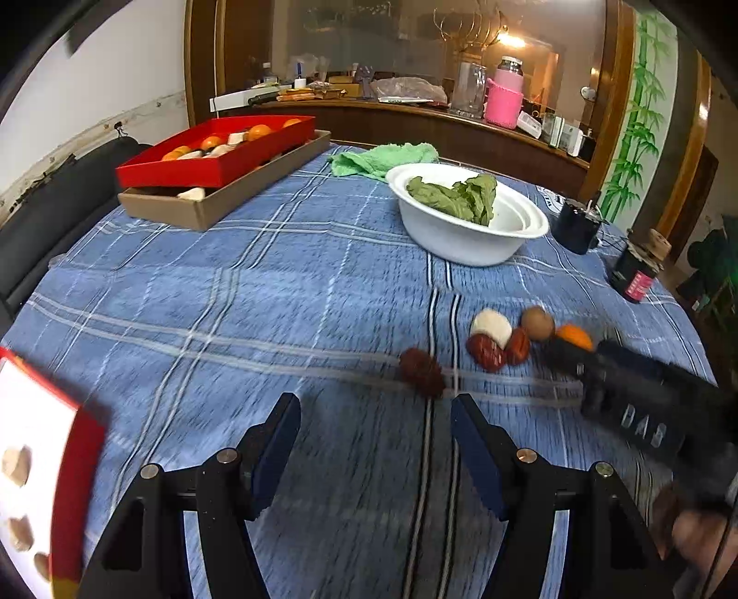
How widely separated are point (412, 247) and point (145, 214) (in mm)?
335

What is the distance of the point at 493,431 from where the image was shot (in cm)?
8.5

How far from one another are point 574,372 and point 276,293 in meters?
0.192

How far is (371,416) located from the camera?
5.43 inches

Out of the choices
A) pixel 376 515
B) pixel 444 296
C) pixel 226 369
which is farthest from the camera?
pixel 444 296

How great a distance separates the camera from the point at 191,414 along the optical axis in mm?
126

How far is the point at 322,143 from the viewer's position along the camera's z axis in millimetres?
384

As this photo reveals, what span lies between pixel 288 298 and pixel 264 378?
2.46 inches

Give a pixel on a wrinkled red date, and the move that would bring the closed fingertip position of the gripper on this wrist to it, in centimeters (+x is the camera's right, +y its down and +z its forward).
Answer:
(420, 372), offset (2.6, -1.1, 1.4)

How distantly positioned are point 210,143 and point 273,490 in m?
0.409

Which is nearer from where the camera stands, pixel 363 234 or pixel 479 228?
pixel 479 228

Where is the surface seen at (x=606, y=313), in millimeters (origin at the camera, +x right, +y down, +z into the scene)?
(232, -13, 208)

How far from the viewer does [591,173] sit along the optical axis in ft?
1.423

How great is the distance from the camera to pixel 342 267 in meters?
0.215

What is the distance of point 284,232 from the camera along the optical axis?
0.798ft

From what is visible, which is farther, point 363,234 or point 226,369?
point 363,234

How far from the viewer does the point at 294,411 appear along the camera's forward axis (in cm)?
10.6

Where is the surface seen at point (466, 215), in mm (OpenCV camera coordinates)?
(80, -94, 217)
